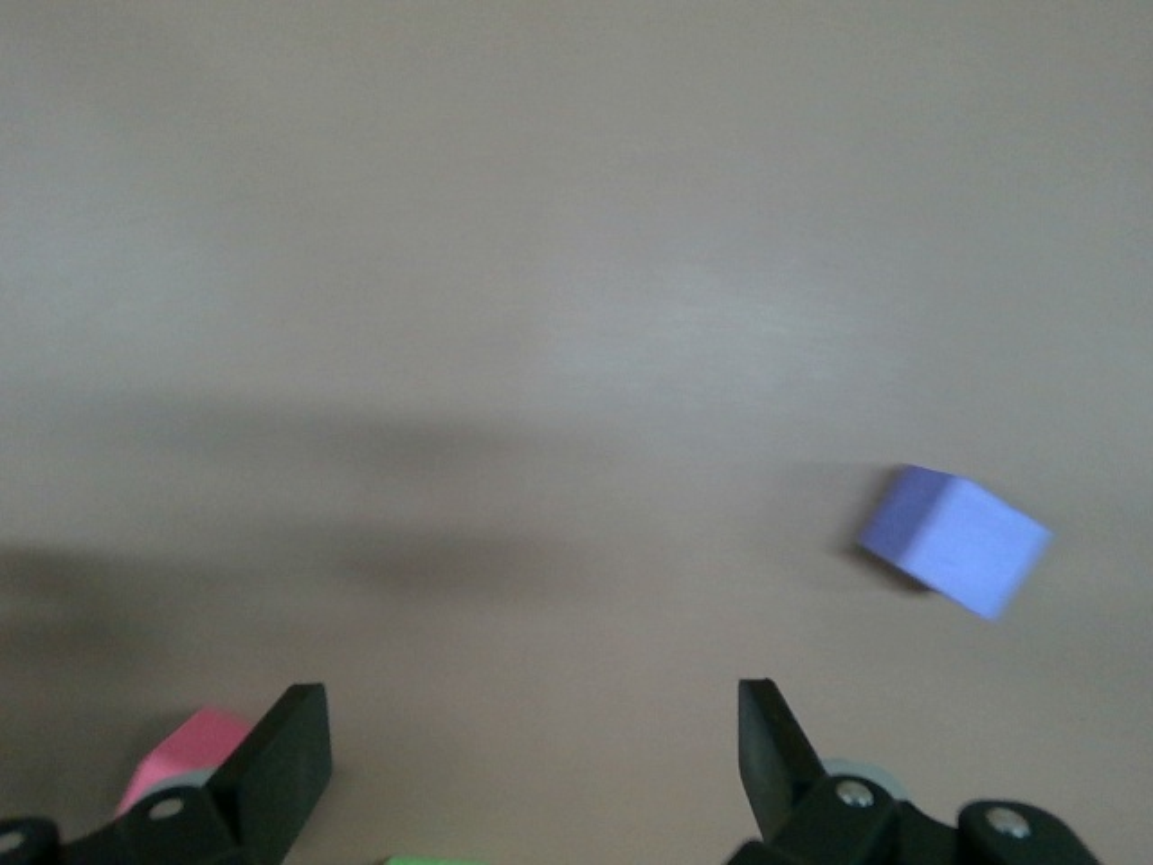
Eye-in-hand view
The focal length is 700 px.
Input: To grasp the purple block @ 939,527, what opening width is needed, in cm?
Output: 5.8 centimeters.
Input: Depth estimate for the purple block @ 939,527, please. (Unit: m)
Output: 0.364 meters.
